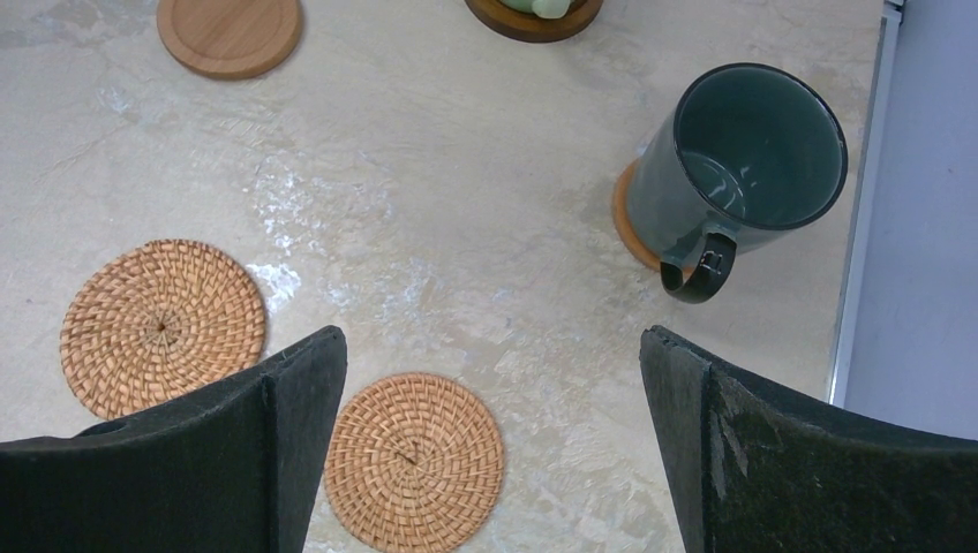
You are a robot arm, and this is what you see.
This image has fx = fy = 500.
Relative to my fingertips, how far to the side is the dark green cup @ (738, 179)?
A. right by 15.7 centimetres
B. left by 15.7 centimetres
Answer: A
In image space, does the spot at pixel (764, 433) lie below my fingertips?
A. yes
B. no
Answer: A
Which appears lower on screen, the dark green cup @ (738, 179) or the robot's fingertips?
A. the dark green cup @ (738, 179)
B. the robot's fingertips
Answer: B
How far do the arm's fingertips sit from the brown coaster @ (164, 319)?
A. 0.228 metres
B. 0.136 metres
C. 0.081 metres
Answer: A
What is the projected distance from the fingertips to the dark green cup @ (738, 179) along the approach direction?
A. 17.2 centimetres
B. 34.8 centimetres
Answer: A
